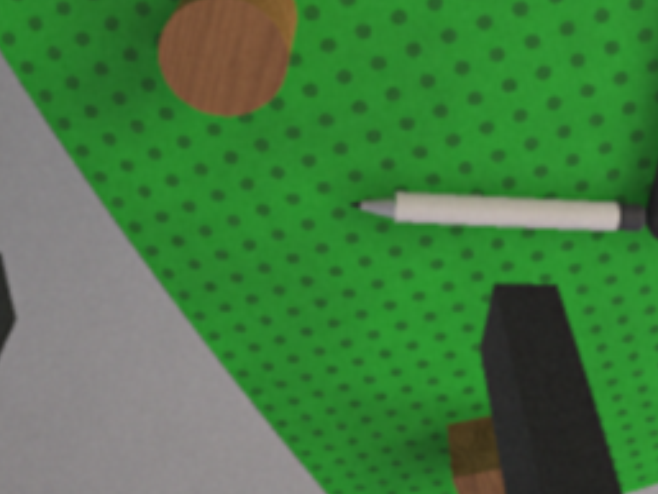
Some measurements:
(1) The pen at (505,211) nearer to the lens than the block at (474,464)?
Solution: yes
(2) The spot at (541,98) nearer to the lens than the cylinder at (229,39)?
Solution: no
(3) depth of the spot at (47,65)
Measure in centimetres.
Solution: 25.5 cm
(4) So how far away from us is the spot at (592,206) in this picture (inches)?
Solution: 10.8 in
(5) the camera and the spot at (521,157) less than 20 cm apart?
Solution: no
